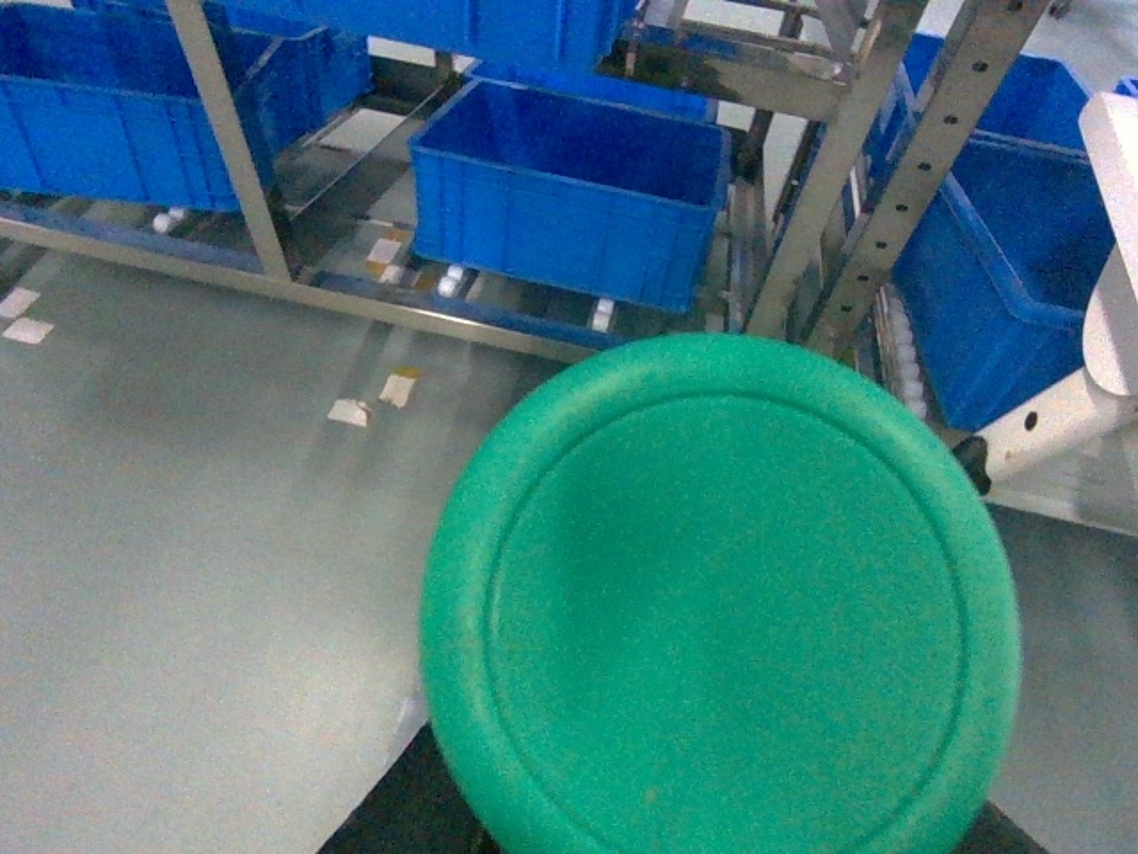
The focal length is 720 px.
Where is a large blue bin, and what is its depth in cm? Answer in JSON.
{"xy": [591, 196], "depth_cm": 94.4}
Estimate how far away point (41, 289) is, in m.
1.312
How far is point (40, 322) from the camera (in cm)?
126.8
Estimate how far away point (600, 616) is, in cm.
7.3
